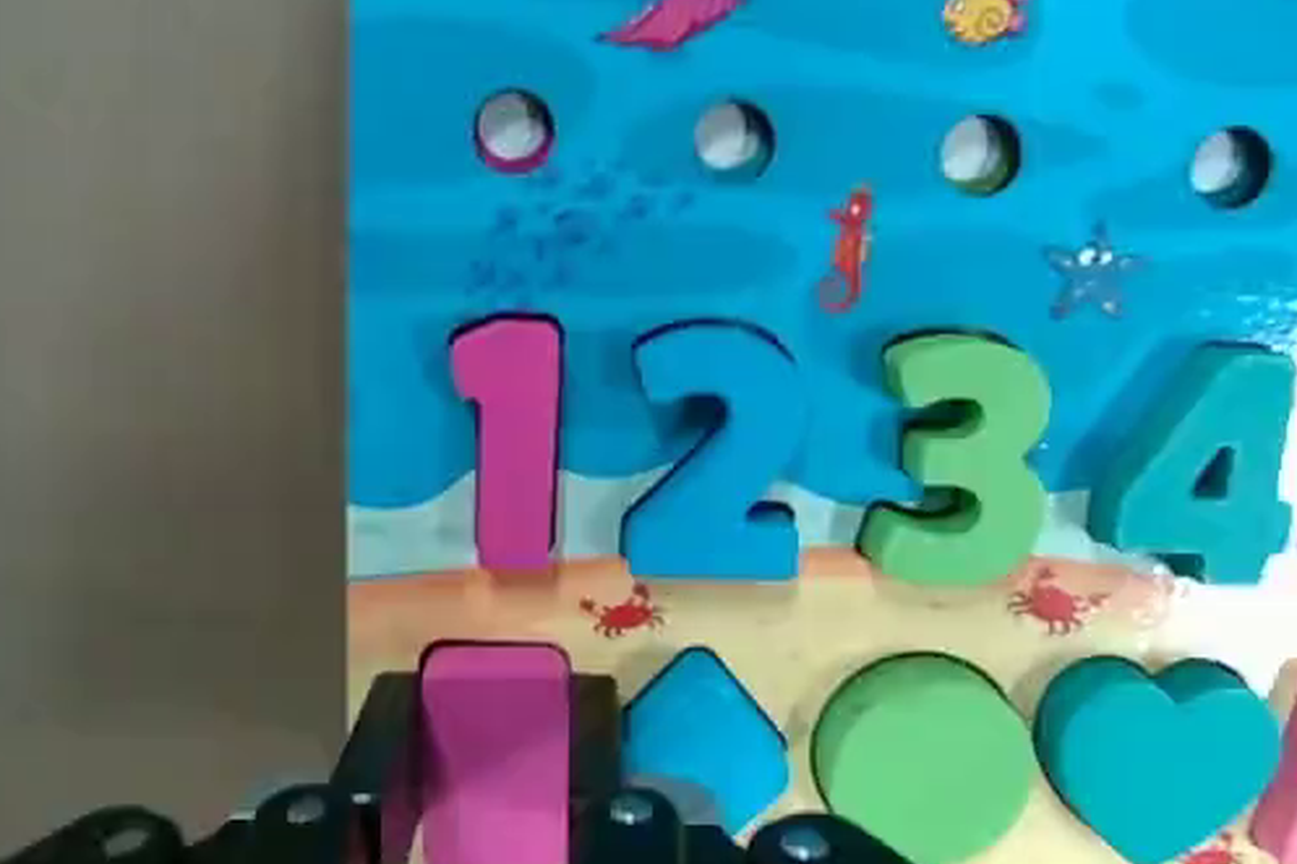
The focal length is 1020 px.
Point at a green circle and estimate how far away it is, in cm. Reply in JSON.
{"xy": [919, 758], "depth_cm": 15.9}
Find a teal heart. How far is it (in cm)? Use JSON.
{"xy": [1154, 758], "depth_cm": 16.0}
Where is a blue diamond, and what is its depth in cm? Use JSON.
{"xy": [705, 737], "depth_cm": 15.9}
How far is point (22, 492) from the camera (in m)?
0.159
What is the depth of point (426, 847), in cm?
14.9
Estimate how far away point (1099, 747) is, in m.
0.159
